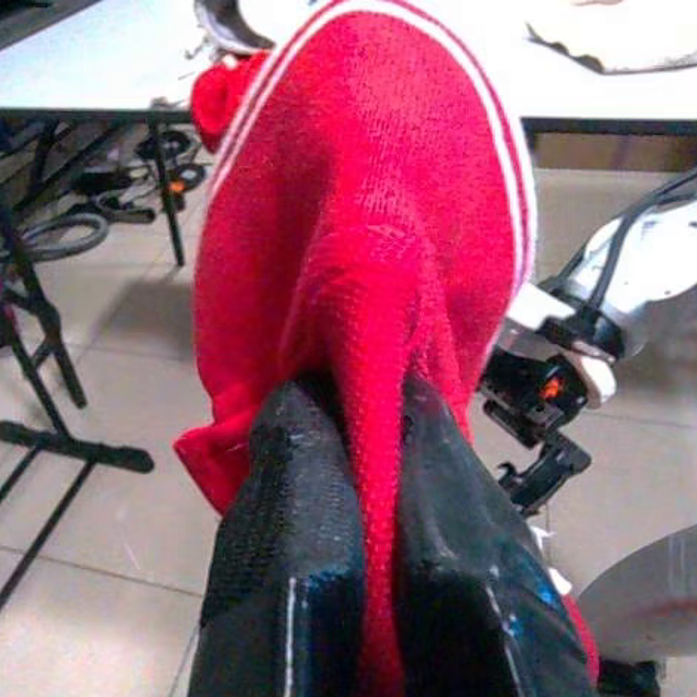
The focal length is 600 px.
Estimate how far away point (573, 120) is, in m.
0.68
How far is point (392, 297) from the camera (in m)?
0.07
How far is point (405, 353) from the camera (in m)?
0.07
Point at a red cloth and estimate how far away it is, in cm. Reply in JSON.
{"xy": [367, 243], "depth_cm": 8.0}
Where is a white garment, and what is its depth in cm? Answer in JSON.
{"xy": [628, 36], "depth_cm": 76.7}
